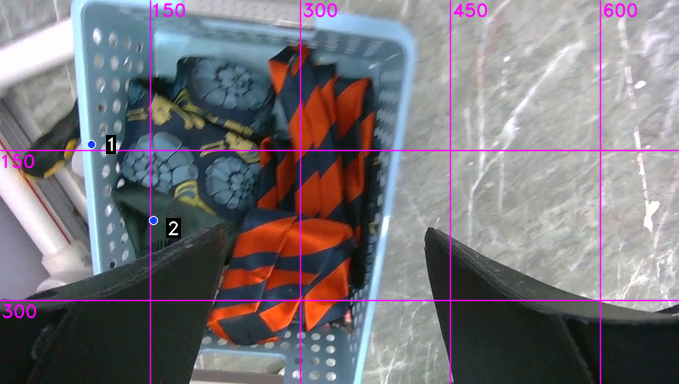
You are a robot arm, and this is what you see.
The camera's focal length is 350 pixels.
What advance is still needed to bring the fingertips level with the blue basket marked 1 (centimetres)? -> approximately 8.6 cm
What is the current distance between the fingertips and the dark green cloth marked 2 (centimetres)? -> approximately 17.7 cm
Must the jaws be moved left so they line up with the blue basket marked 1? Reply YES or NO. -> YES
